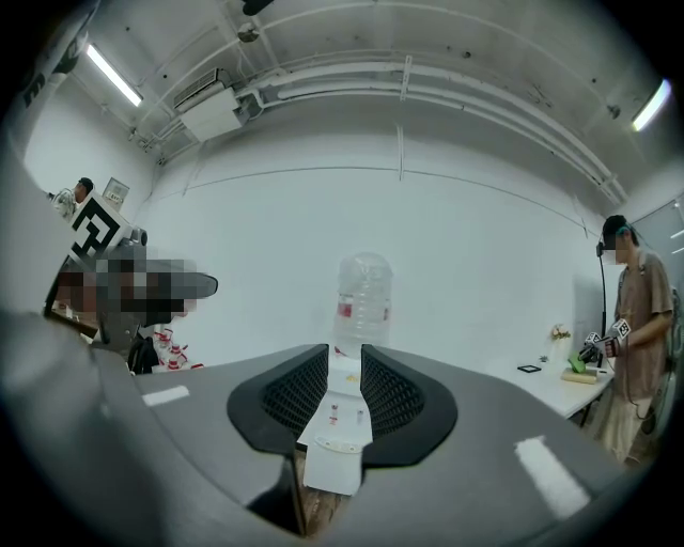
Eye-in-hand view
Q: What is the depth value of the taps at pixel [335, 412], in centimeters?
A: about 54.4 cm
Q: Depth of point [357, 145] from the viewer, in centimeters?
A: about 116.9 cm
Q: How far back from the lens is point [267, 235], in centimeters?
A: about 110.7 cm
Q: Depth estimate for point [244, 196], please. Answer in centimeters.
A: about 126.0 cm
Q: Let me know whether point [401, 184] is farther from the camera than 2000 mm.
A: nope
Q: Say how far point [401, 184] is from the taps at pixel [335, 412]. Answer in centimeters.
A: about 135.7 cm
